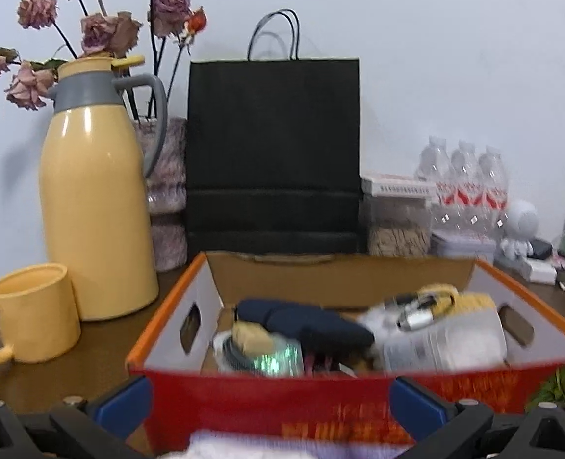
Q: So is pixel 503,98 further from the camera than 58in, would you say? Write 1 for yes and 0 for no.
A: 0
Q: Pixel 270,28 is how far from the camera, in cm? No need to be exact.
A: That's 59cm.
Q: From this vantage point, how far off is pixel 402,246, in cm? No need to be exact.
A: Close to 54cm.
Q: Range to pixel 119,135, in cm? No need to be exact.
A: 39cm from the camera.
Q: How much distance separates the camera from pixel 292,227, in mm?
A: Looks like 543mm.
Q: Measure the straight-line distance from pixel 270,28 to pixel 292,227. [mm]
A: That's roughly 367mm.
